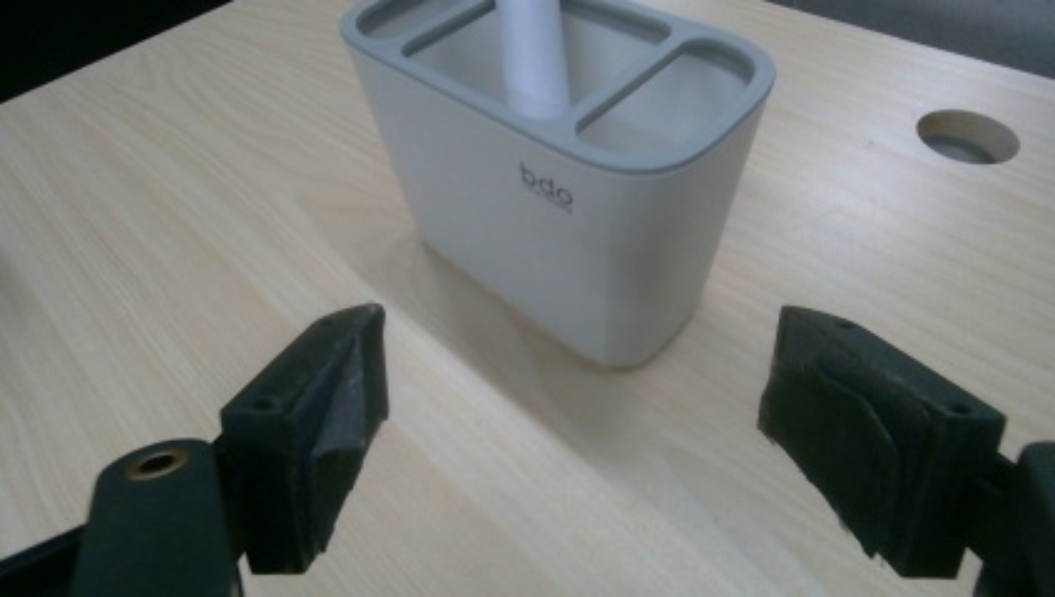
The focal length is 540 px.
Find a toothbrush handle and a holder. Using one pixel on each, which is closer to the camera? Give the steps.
Toothbrush handle: at (536, 58), depth ≈ 20.2 cm
Holder: at (585, 187), depth ≈ 15.1 cm
Comparison: 15.1 < 20.2
Closer: holder
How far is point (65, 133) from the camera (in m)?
0.365
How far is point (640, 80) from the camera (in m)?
0.168
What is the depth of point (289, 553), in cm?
6.9
